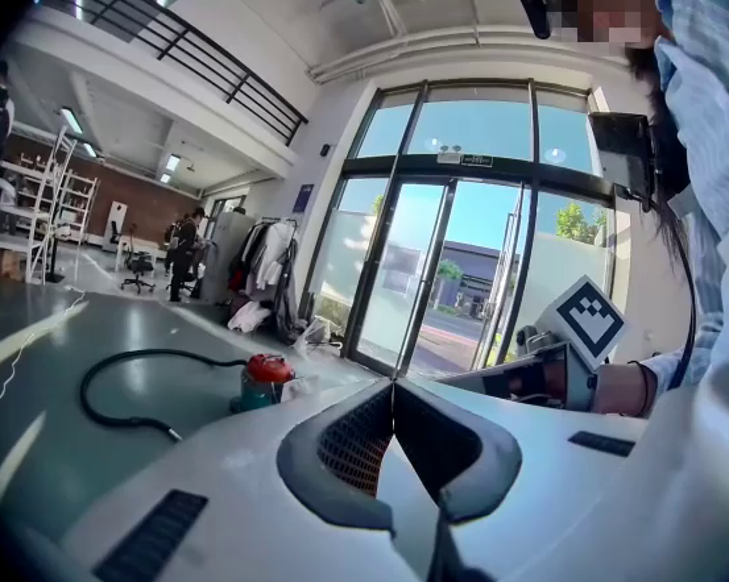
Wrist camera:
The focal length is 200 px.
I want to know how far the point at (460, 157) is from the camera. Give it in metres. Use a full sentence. In this image, the depth of the point at (460, 157) is roughly 1.835 metres.
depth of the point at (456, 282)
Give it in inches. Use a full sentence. In camera coordinates, the point at (456, 282) has a depth of 74.3 inches.
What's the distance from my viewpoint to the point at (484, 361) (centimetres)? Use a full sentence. In this image, the depth of the point at (484, 361) is roughly 163.8 centimetres.
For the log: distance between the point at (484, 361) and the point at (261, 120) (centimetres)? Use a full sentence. From the point at (484, 361) to the point at (261, 120) it is 464.9 centimetres.
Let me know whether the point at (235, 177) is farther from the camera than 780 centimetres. No.
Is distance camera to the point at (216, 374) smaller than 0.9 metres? No.
